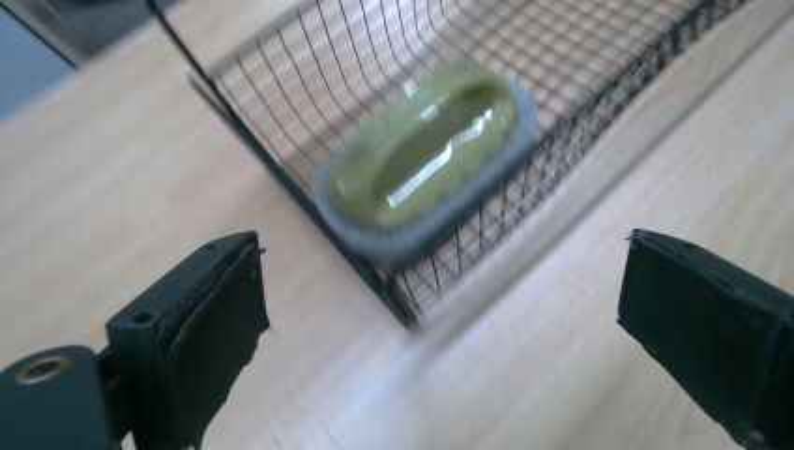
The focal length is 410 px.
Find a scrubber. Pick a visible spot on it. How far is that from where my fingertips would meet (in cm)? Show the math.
Where the fingertips would meet: at (431, 252), depth ≈ 11.4 cm
Scrubber: at (437, 152), depth ≈ 20.7 cm
Forward = object depth - fingertip depth = 20.7 - 11.4 = 9.3 cm
Right of the fingertips ≈ 1.1 cm
Down from the fingertips ≈ -4.4 cm
Distance = √(forward² + right² + down²) = √(9.3² + 1.1² + (-4.4)²) = 10.3 cm
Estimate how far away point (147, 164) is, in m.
0.293
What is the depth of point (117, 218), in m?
0.276
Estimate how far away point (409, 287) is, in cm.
21.4
